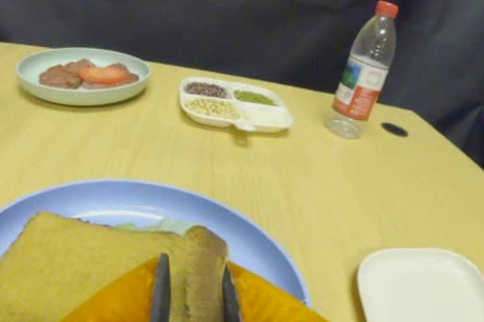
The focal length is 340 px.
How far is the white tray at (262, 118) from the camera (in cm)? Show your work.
Actual span ≈ 16.9 cm
Opposite edges: (178, 96), (291, 115)
Span in the image = √((291 - 178)² + (115 - 96)²) = 115 px
Depth = focal length · actual span / span in the image = 340 · 16.9 / 115 = 50.0 cm
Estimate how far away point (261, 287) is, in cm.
11.5
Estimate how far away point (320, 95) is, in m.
0.668
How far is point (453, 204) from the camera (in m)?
0.332
